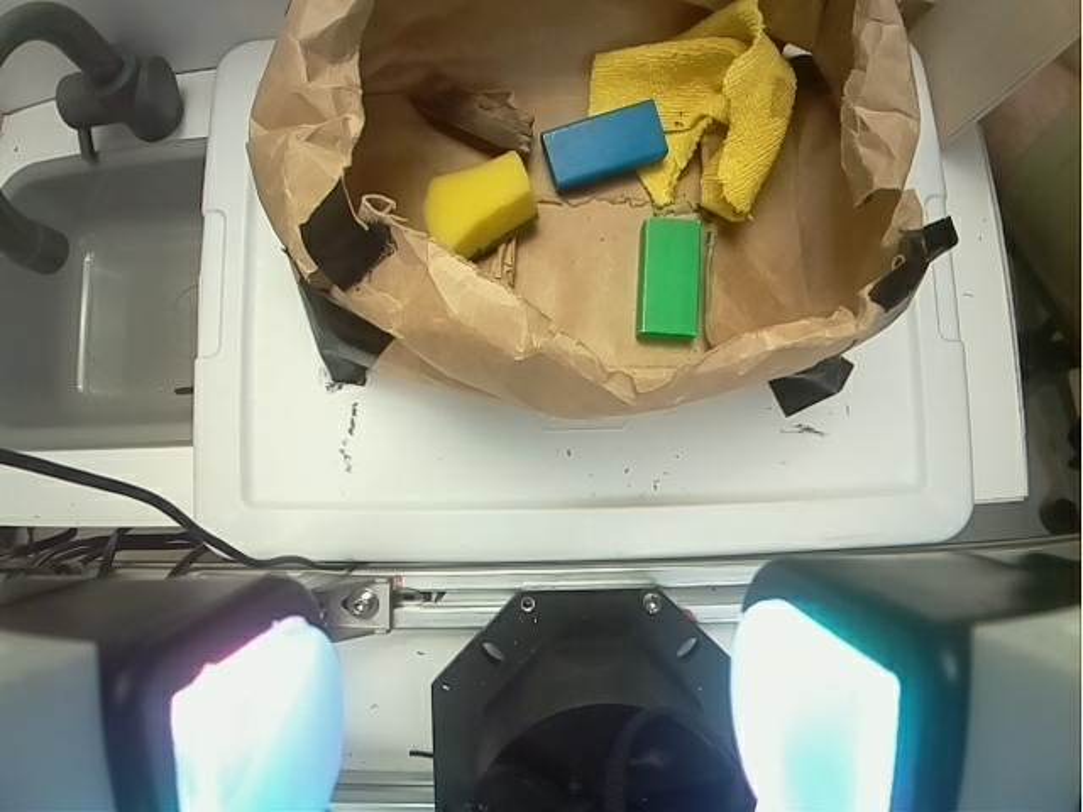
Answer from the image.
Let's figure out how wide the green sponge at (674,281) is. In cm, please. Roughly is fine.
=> around 3 centimetres
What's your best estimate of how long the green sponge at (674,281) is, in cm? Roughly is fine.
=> around 6 centimetres
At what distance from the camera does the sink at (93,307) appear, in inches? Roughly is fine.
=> around 12 inches
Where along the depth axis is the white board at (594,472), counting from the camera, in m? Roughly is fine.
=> around 0.29 metres
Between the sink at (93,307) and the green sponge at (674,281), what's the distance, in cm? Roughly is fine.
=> around 33 centimetres
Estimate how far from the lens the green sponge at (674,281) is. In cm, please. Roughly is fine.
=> around 28 centimetres
